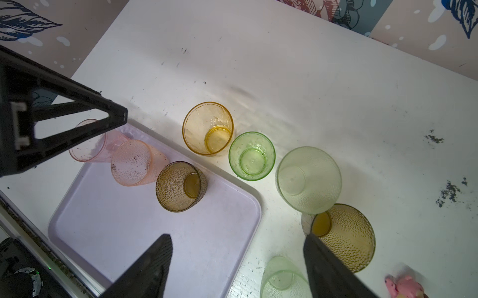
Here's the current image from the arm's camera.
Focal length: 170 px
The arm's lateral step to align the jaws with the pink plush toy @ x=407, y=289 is twenty-six centimetres right.
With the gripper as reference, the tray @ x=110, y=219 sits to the left.
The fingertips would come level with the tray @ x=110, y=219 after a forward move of eighteen centimetres.
